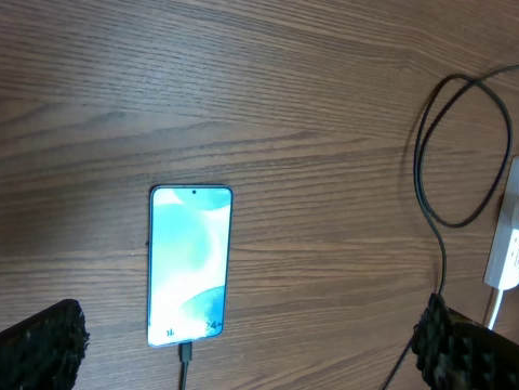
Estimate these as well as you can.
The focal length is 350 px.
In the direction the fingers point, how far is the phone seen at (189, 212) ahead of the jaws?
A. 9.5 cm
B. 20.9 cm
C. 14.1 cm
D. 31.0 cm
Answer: B
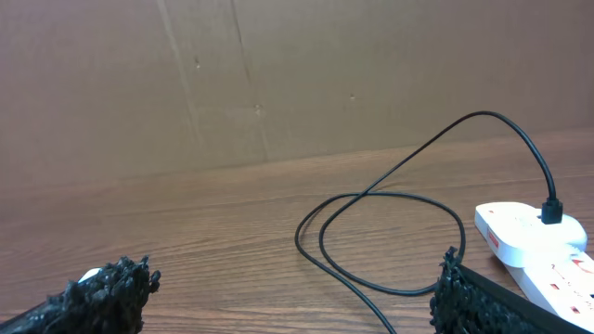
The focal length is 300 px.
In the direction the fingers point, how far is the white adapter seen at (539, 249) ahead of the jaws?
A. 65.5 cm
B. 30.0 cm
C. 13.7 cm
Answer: C
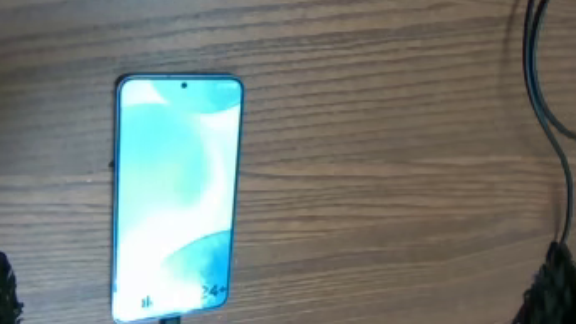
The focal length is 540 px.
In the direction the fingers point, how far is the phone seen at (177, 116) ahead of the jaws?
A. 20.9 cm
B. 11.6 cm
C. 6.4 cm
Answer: A
